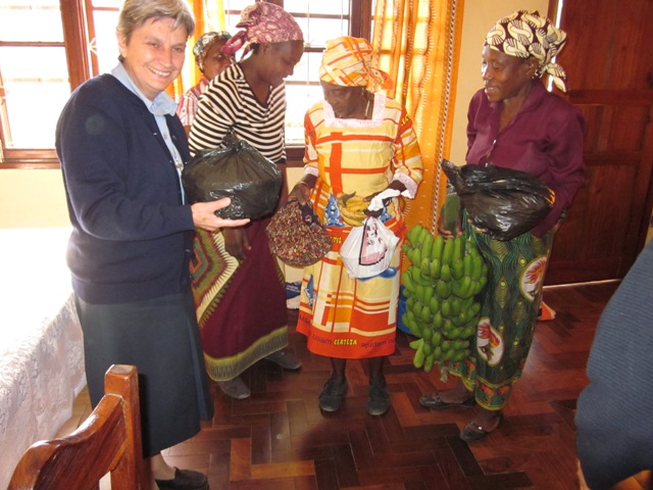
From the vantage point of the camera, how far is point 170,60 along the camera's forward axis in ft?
4.73

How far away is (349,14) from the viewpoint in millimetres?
3494

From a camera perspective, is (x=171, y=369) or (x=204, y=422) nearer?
(x=171, y=369)

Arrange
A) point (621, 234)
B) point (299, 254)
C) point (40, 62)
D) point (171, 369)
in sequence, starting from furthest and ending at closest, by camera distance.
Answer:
point (621, 234) → point (40, 62) → point (299, 254) → point (171, 369)

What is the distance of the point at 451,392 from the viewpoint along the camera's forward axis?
257 cm

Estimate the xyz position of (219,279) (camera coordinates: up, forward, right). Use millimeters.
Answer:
(-162, 2428, -504)

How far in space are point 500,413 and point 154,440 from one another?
5.16ft

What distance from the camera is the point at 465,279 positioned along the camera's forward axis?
2045 millimetres

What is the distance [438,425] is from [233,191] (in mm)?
1587

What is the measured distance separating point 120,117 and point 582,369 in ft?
9.00

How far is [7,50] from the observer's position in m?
3.28

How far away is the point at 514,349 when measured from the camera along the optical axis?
2162mm

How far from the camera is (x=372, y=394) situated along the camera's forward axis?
2.51 metres

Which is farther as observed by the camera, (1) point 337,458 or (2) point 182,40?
(1) point 337,458

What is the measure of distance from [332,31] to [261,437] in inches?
104

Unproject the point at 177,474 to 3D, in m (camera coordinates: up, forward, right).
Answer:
(-0.88, 1.96, -0.57)

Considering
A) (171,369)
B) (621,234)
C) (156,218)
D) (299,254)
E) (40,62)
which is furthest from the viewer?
(621,234)

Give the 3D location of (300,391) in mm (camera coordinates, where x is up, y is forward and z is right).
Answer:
(-767, 2688, -136)

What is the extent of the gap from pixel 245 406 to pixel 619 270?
3228mm

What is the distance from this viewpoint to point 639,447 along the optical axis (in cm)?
82

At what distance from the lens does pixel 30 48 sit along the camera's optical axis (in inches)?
129

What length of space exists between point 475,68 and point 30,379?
3277mm
